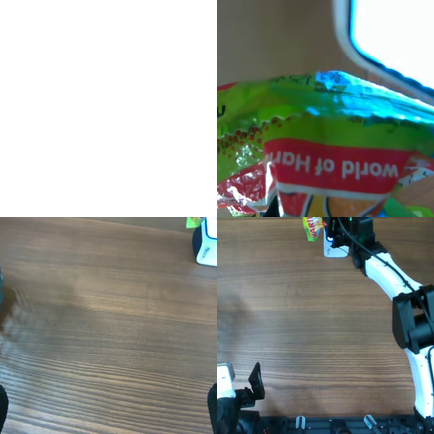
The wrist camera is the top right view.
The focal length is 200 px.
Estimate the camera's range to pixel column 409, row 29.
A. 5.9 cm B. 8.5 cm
B
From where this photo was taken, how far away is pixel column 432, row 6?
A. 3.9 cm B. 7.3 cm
B
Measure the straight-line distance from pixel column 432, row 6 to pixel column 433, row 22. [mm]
6 mm
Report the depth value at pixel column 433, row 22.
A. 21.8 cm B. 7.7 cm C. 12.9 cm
B
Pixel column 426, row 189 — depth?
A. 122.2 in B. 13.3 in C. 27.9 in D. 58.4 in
B
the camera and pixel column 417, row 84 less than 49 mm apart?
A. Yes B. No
B
